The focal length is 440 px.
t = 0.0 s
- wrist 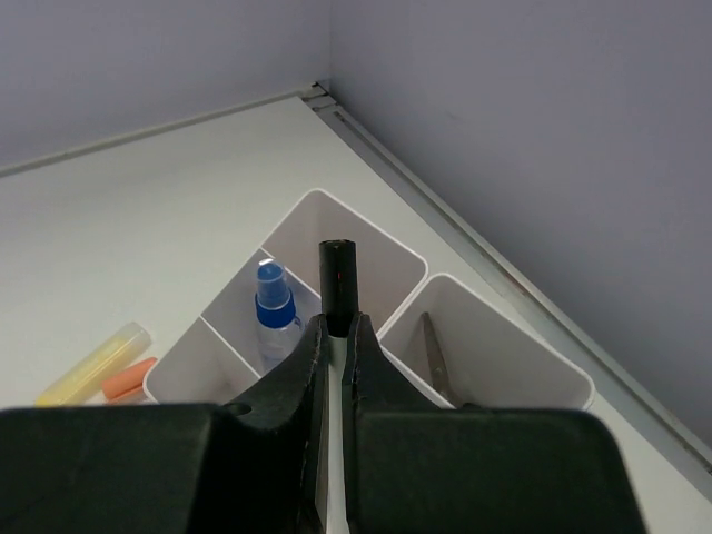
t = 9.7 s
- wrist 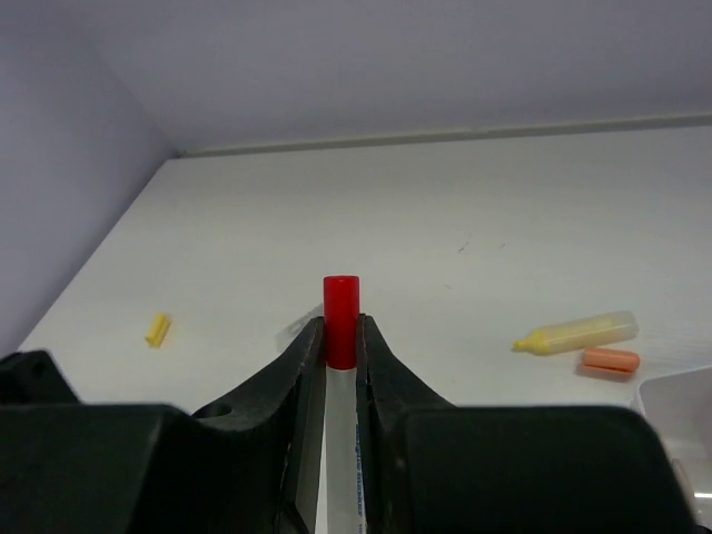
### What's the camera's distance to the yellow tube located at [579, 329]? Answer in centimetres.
Approximately 38.0 centimetres.

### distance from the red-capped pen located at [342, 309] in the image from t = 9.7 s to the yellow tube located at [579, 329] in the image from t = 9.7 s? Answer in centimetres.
31.3 centimetres or so.

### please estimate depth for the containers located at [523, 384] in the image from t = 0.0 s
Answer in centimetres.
Around 23.3 centimetres.

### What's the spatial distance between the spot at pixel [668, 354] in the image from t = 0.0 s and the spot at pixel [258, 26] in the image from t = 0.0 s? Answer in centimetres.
My estimate is 56.2 centimetres.

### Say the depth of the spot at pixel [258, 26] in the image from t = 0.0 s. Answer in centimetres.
Looks like 54.2 centimetres.

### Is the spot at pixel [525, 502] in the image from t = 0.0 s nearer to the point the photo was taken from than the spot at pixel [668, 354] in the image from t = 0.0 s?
Yes

